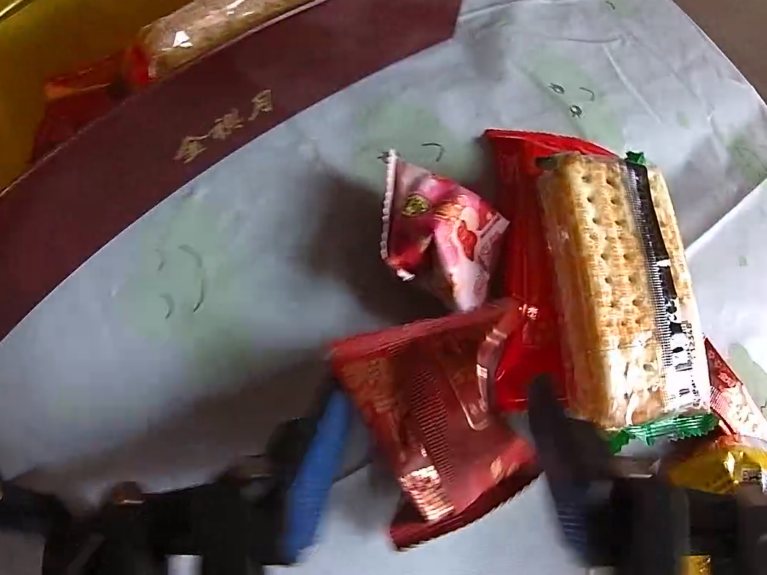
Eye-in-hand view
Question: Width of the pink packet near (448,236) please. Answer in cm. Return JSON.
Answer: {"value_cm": 4.4}

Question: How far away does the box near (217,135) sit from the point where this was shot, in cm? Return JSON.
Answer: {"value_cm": 14.2}

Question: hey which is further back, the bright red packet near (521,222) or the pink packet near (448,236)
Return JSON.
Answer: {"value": "bright red packet"}

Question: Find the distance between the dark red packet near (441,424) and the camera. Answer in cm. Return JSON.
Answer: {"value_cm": 10.6}

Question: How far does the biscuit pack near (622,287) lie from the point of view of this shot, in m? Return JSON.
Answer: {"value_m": 0.128}

